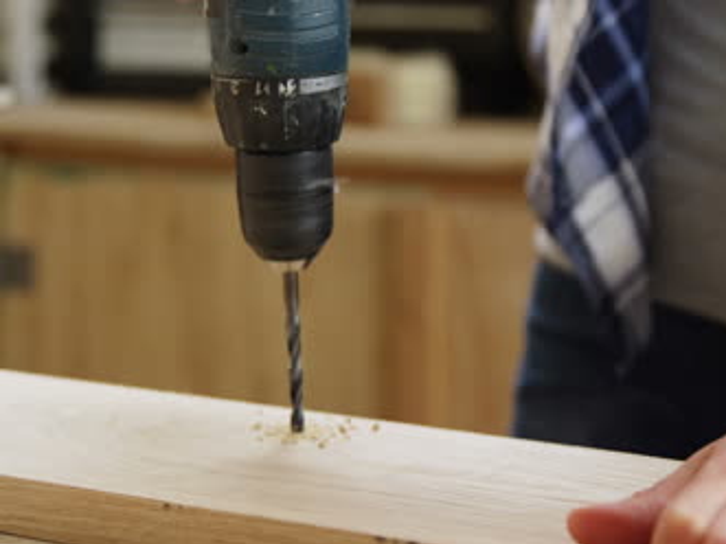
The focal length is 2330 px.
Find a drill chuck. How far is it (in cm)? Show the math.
Pixel: (286, 202)
Opposite edges: (284, 154), (288, 262)
Span in the image = √((288 − 284)² + (262 − 154)²) = 108 px
Actual span ≈ 4.7 cm
Depth = focal length × actual span / span in the image = 2330 × 4.7 / 108 = 101.4 cm
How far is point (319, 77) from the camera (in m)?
1.009
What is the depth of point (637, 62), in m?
1.267
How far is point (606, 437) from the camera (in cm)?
129.7
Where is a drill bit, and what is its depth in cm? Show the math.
Pixel: (295, 349)
Opposite edges: (290, 273), (299, 431)
Span in the image = √((299 − 290)² + (431 − 273)²) = 158 px
Actual span ≈ 7.2 cm
Depth = focal length × actual span / span in the image = 2330 × 7.2 / 158 = 106.2 cm
